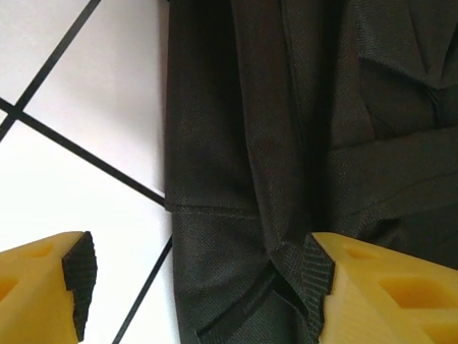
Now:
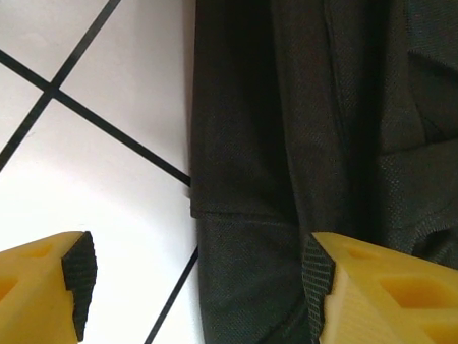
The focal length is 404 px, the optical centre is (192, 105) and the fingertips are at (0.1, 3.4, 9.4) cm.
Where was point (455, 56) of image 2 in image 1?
[405, 62]
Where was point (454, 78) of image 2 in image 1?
[405, 82]
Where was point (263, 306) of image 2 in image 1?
[231, 293]
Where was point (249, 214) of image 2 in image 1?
[219, 207]
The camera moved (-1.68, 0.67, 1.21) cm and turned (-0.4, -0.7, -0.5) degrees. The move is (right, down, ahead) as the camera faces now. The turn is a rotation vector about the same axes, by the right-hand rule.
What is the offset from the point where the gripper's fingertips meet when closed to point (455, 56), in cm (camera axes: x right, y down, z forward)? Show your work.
Same point in image 1: (405, 62)
Lens distortion: small
With the camera's turn undone = (405, 62) rotated by (0.4, 0.7, 0.5) degrees = (412, 61)
Shift in x = 412 - 455 = -43 px
Pixels from centre = 412 - 192 = 220 px
Depth = (focal length * move right - pixels from centre * move ahead) / shift = (404 * (-1.68) - 220 * 1.21) / (-43) = (-678.72 - 266.2) / (-43) = -944.92 / (-43) = 22.0 cm
Right of the camera ≈ 14.5 cm
Down from the camera ≈ -2.7 cm
From the fingertips = (right, down, depth) - fingertips = (14.5, -2.7, 22.0) - (0.1, 3.4, 9.4) = (14.4, -6.1, 12.6) cm
Between the fingers? no
